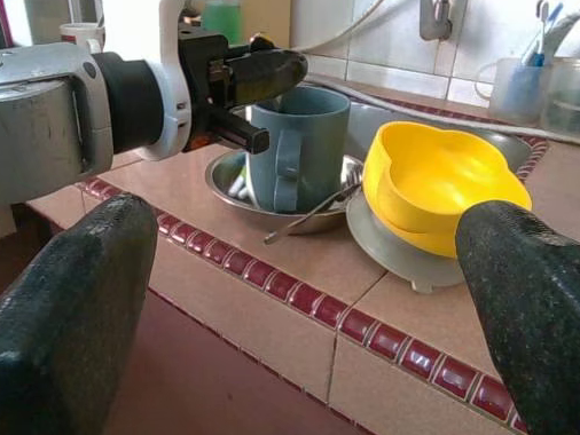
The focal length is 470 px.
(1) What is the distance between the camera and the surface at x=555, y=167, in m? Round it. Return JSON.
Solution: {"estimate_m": 0.51}
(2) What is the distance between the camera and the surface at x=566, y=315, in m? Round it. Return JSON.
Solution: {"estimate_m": 0.07}
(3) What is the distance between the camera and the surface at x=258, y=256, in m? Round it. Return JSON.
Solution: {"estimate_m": 0.33}
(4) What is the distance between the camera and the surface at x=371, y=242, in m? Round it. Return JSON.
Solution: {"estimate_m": 0.31}
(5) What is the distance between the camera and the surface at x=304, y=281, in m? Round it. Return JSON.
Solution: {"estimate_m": 0.31}
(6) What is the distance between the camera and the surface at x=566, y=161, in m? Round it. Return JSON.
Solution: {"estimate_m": 0.53}
